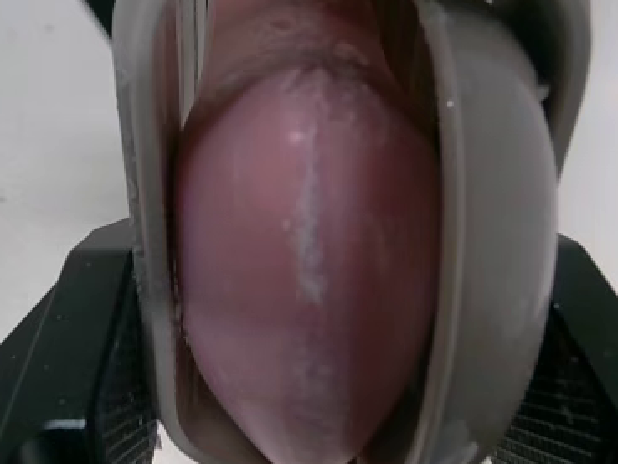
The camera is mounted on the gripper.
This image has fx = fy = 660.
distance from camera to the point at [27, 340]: 0.061 metres
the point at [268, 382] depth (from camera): 0.060 metres
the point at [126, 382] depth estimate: 0.063 metres
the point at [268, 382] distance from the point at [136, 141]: 0.025 metres
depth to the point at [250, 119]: 0.057 metres
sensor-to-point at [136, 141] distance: 0.059 metres
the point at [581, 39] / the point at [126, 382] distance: 0.058 metres
